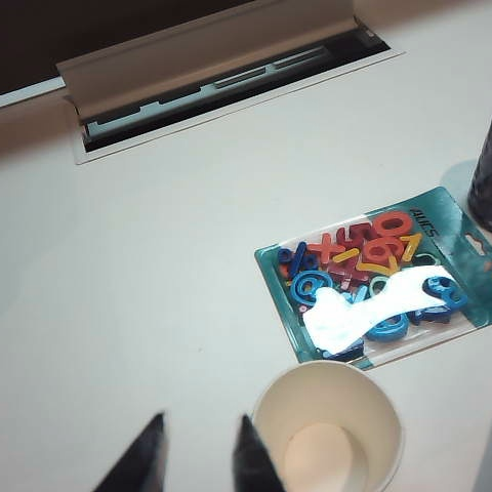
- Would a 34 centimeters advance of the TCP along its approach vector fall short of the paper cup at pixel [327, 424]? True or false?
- false
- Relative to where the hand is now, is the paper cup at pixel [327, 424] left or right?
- right
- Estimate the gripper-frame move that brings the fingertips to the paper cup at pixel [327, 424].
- right by 6.1 centimeters / down by 17.2 centimeters / forward by 14.8 centimeters
